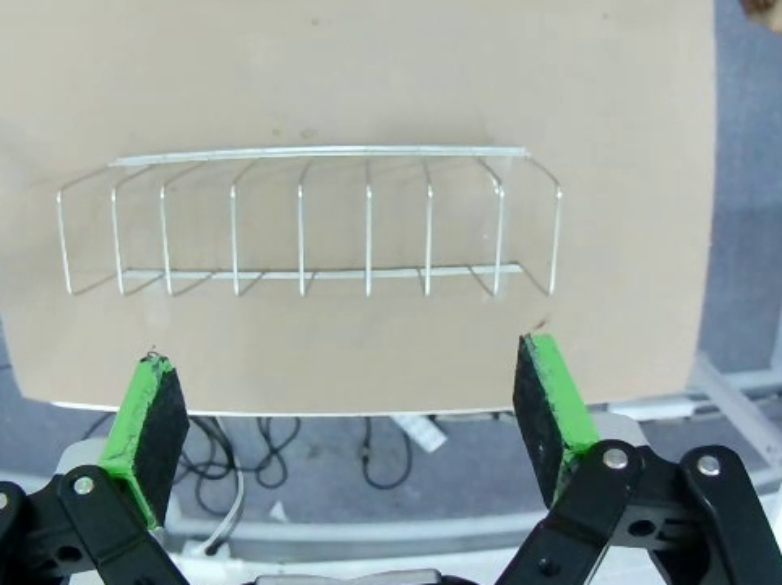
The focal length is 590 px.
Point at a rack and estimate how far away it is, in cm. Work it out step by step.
Pixel: (433, 172)
Endpoints: (309, 146), (309, 292)
Size in pixels = 292 − 146 = 146 px
Physical size ≈ 10.7 cm
Depth = focal length × physical size / size in pixels = 590 × 10.7 / 146 = 43.2 cm
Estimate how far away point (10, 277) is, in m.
0.44
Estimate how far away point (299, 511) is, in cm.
152.2
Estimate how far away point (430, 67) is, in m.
0.40
